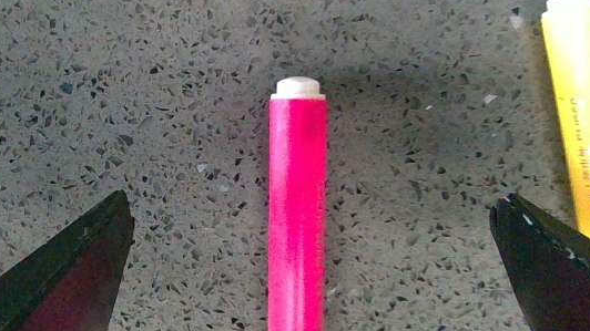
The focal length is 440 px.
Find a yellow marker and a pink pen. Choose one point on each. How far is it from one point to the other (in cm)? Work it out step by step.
Yellow marker: pixel (577, 21), depth ≈ 11.2 cm
Pink pen: pixel (298, 106), depth ≈ 11.5 cm
Gap in the image plane ≈ 7.4 cm
Depth gap = 11.5 - 11.2 = 0.3 cm
Straight-line distance = sqrt(gap in the image plane^2 + depth gap^2) = sqrt(7.4^2 + 0.3^2) = 7.4 cm
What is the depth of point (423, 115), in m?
0.125
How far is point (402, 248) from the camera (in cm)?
12.5
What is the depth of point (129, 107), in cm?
13.0
